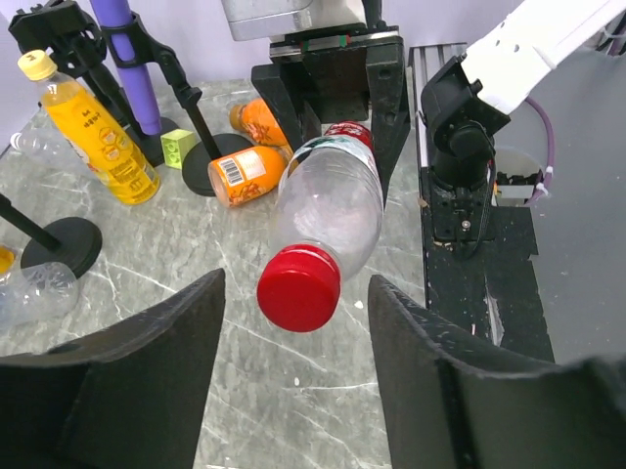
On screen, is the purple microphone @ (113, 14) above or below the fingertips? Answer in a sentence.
In the photo, the purple microphone @ (113, 14) is above the fingertips.
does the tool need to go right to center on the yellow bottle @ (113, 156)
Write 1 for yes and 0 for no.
0
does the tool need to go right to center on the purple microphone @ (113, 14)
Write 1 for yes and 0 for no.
0
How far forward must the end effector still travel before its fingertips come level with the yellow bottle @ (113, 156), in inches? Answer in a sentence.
The gripper's remaining advance to be level with the yellow bottle @ (113, 156) is 12.0 inches.
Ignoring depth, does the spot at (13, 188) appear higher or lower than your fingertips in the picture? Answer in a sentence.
In the picture, the spot at (13, 188) appears higher than the fingertips.
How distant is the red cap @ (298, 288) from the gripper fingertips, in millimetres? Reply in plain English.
Straight-line range from the fingertips to the red cap @ (298, 288): 8 millimetres.
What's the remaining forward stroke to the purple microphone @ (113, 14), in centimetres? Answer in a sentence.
Counting only the direction the gripper points, the purple microphone @ (113, 14) is ahead of the jaw tips by 32.1 centimetres.
